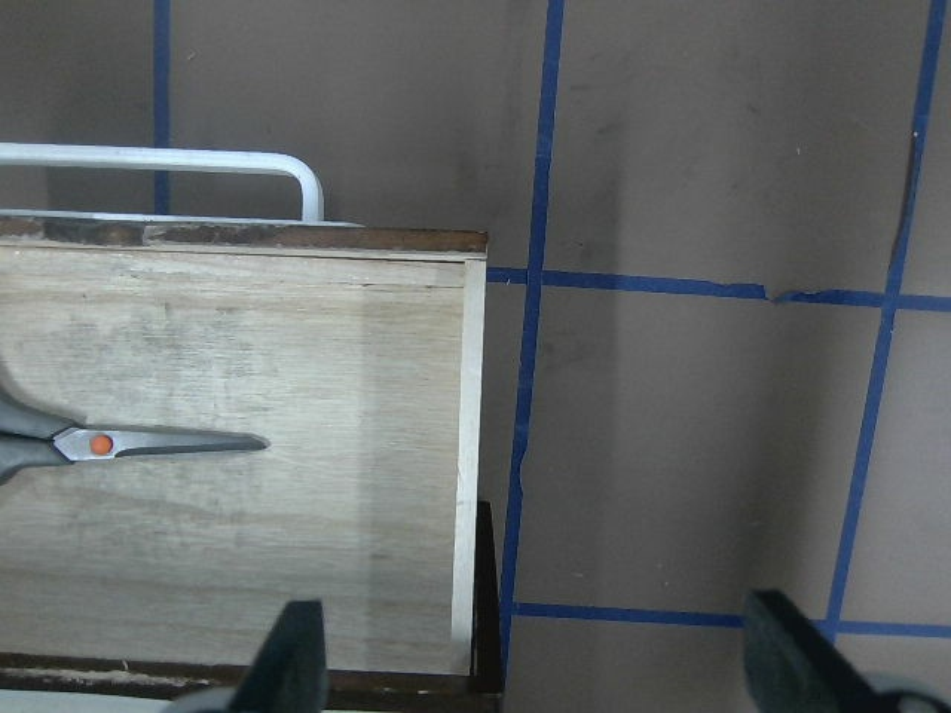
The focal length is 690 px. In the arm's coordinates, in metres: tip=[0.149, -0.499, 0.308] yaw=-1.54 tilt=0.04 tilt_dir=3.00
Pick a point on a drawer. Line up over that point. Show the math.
Drawer: at (468, 447)
Where the gripper would land: (500, 384)
Error right in the picture ≈ -0.018 m
Error up in the picture ≈ -0.001 m
Picture right, in the arm's axes = (cos(yaw), sin(yaw)) = (cos(-1.54), sin(-1.54)) = (0.031, -1.000)
Picture up, in the arm's axes = (-sin(yaw), cos(yaw)) = (1.000, 0.031)
Move = error right * picture right + error up * picture up = -0.018 * (0.031, -1.000) + (-0.001) * (1.000, 0.031) = (-0.002, 0.018) m
New position = tip + move = (0.149, -0.499) + (-0.002, 0.018) = (0.147, -0.481) m
Length of the move = sqrt((-0.002)^2 + 0.018^2) = 0.018 m
Lined up already (within 0.02 m)? 0.018 < 0.02, so yes
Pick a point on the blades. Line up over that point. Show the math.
Blades: at (135, 440)
Where the gripper would land: (500, 384)
Error right in the picture ≈ -0.188 m
Error up in the picture ≈ -0.005 m
Picture right, in the arm's axes = (cos(yaw), sin(yaw)) = (cos(-1.54), sin(-1.54)) = (0.031, -1.000)
Picture up, in the arm's axes = (-sin(yaw), cos(yaw)) = (1.000, 0.031)
Move = error right * picture right + error up * picture up = -0.188 * (0.031, -1.000) + (-0.005) * (1.000, 0.031) = (-0.011, 0.188) m
New position = tip + move = (0.149, -0.499) + (-0.011, 0.188) = (0.138, -0.311) m
Length of the move = sqrt((-0.011)^2 + 0.188^2) = 0.188 m
Lined up already (within 0.02 m)? 0.188 >= 0.02, so no
